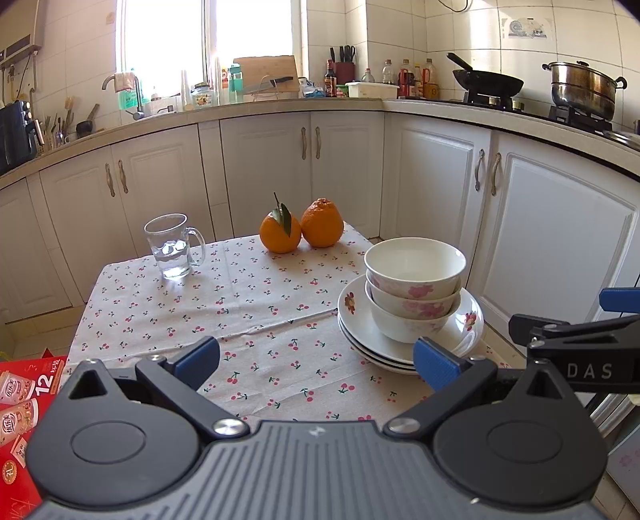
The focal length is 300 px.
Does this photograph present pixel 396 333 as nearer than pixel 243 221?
Yes

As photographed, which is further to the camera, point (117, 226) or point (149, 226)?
point (117, 226)

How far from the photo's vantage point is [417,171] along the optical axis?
1161 millimetres

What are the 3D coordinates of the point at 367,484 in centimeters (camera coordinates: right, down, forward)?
(0.8, 3.6, 3.9)

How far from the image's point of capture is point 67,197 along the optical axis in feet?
2.906

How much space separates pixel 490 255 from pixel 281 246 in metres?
0.757

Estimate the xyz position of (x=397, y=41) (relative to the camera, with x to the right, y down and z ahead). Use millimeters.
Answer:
(455, -1285, 1282)

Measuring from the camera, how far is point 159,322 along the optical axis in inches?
15.28

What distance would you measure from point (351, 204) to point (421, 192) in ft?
1.219

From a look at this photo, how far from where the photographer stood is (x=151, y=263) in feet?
1.746

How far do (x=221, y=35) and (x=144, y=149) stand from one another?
915mm

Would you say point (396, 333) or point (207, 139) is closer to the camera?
point (396, 333)

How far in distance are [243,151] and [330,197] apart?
0.462m

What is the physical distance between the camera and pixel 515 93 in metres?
0.840

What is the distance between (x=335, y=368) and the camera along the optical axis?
1.069ft

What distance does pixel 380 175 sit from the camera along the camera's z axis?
55.28 inches

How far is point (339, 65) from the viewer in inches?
55.17

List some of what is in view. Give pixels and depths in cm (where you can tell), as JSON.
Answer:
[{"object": "red box", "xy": [24, 404]}, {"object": "cherry-print tablecloth", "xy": [240, 312], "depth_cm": 41.1}]
